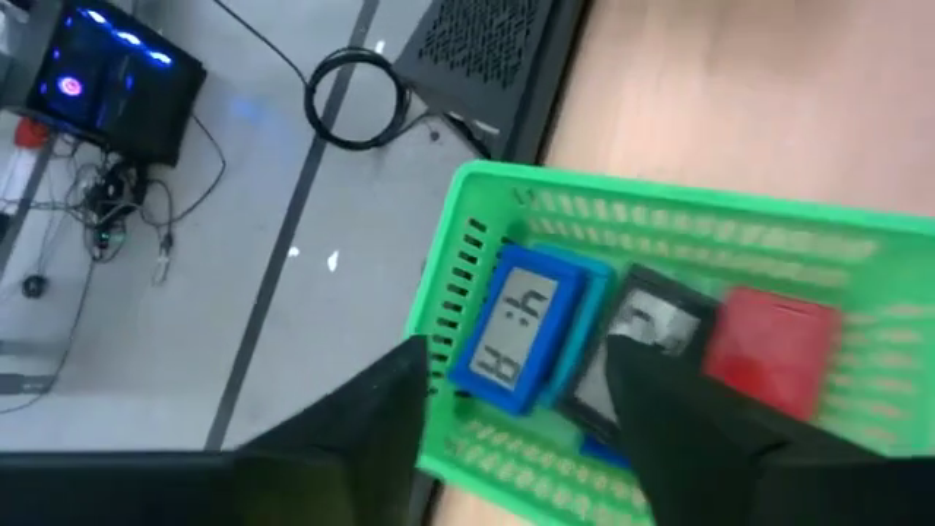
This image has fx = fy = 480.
**How much farther forward along the tool axis is the display located at (504, 360) than the fingertips?
(1) 6.3 cm (2) 3.0 cm (3) 28.0 cm (4) 13.3 cm**
1

